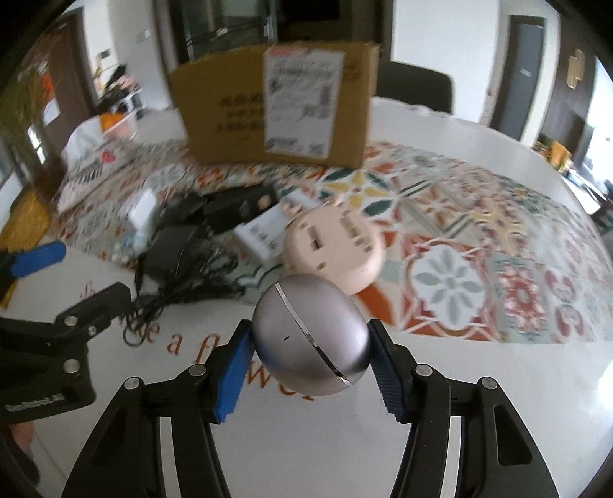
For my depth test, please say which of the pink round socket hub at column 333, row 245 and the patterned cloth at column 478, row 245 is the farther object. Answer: the patterned cloth
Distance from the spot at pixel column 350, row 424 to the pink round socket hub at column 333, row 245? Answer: 11.8 centimetres
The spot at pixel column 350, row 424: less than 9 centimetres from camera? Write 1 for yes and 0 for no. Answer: 0
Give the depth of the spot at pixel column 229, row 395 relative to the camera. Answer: 7.1 centimetres
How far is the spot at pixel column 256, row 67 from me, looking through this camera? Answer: 17.4 centimetres
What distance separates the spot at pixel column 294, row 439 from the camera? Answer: 11.6 centimetres
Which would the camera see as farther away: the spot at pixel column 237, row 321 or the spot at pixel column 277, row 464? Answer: the spot at pixel column 237, row 321
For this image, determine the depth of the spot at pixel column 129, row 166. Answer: 34.9 centimetres
